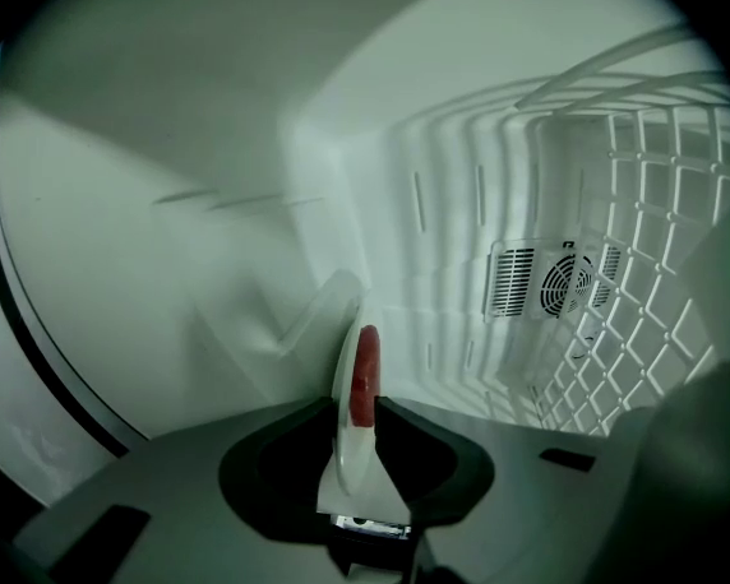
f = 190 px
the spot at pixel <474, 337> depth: 23.9 cm.
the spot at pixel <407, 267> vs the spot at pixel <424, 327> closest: The spot at pixel <407, 267>.
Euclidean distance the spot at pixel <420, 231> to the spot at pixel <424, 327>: 12.4 cm.
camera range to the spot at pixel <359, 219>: 19.1 cm.
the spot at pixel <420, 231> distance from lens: 18.7 cm.
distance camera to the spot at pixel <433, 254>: 19.7 cm.
